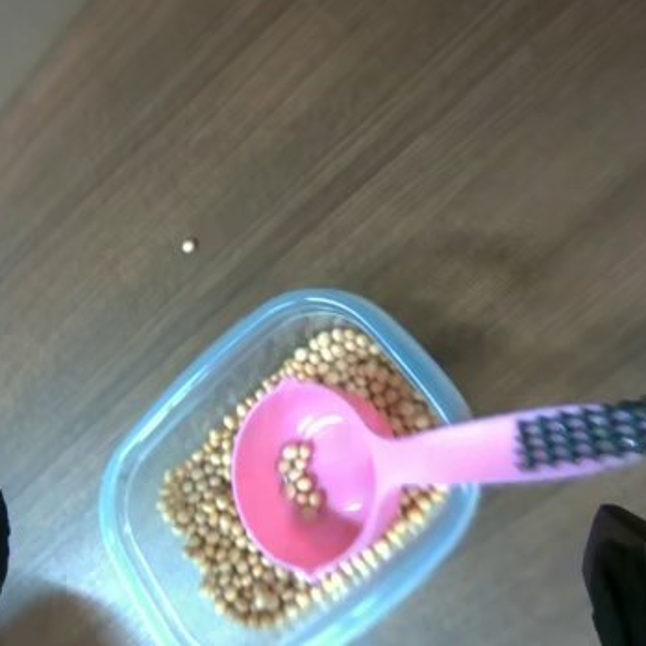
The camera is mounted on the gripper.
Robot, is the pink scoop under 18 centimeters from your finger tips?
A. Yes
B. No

A

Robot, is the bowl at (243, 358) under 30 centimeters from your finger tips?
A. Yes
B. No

A

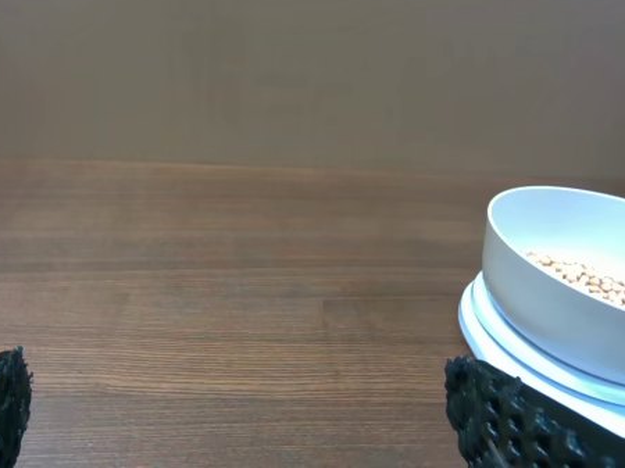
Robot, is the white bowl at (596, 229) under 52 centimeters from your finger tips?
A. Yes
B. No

A

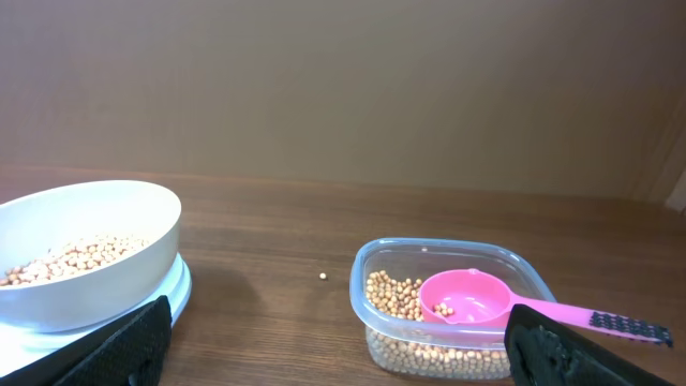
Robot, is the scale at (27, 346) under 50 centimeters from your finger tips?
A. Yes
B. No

A

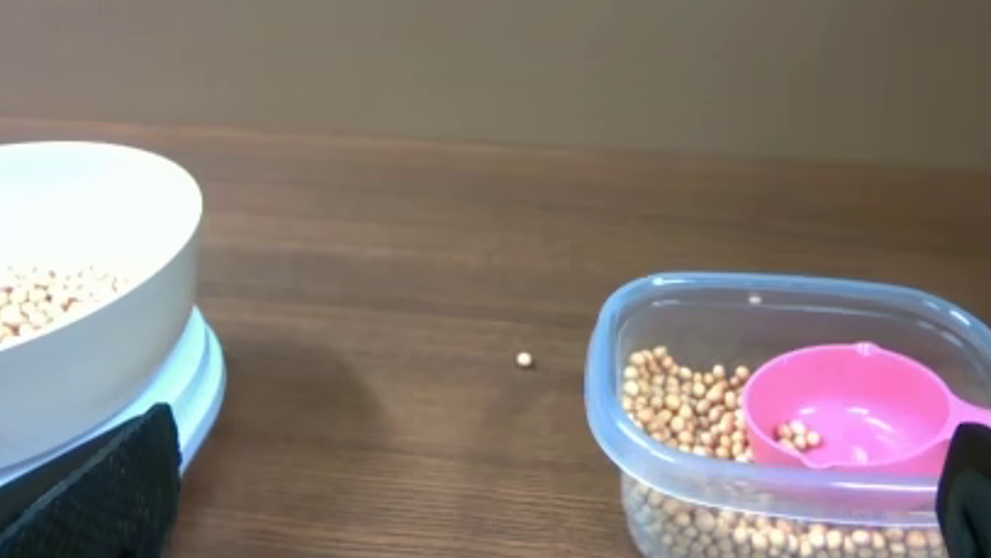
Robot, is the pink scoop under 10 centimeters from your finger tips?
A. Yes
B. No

B

